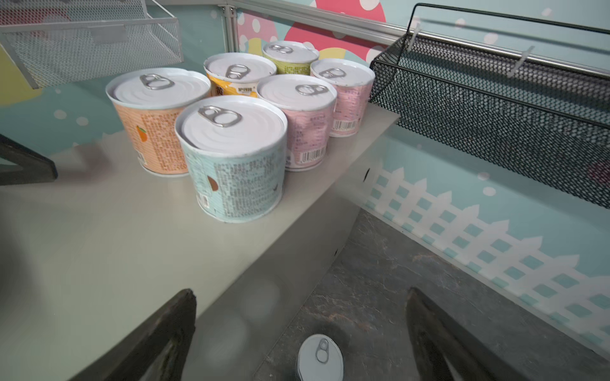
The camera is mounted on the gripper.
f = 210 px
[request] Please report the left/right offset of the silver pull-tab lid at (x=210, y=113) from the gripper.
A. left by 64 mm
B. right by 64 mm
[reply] A. left by 64 mm
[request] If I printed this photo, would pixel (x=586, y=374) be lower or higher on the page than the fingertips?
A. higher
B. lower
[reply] B. lower
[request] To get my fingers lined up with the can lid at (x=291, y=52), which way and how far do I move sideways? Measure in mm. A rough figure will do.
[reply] Left by 8 mm
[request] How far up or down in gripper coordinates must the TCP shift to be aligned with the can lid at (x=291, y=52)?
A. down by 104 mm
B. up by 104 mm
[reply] B. up by 104 mm
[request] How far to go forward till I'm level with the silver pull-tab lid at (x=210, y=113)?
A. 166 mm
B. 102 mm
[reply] B. 102 mm
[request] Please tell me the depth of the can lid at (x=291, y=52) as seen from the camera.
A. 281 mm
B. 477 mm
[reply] A. 281 mm
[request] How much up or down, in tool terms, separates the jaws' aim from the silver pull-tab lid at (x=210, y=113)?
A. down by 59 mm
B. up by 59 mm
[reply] B. up by 59 mm
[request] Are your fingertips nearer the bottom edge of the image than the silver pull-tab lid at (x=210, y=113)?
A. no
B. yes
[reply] B. yes
